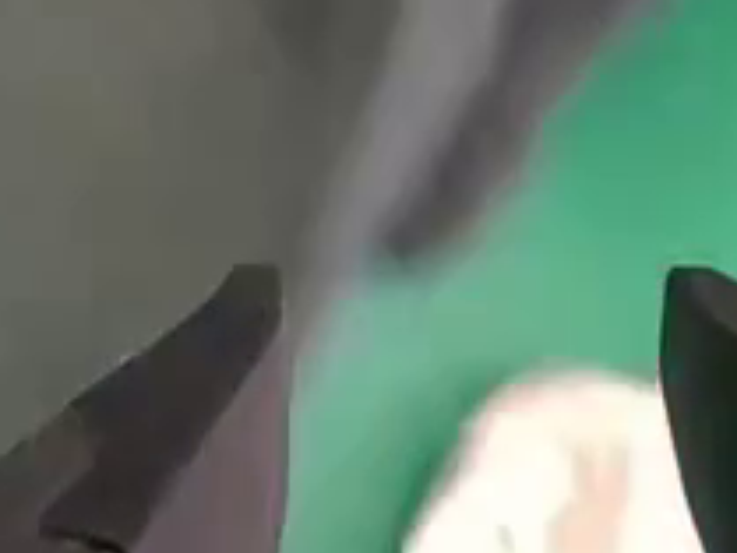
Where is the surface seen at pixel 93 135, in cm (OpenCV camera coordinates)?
(-4.5, -2.3, 18.4)

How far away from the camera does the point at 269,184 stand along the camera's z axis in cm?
19.7

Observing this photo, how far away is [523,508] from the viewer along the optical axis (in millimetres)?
201

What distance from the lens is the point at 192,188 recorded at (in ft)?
0.626

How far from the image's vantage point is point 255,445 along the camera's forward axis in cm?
8.4

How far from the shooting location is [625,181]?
227 millimetres

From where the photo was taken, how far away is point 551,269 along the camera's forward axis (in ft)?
0.718

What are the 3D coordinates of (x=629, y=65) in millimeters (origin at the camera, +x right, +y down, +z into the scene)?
(53, -43, 230)

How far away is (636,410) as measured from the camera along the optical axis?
20.8 cm

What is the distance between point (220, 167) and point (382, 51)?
3.7 cm

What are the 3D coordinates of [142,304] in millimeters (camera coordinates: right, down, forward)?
(-36, 4, 184)

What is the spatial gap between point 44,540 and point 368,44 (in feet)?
0.510

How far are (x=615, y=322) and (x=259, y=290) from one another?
138 millimetres

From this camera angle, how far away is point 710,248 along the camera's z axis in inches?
9.23

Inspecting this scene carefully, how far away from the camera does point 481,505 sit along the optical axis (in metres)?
0.202

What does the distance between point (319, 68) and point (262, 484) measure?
12.6cm

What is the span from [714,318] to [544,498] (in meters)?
0.112
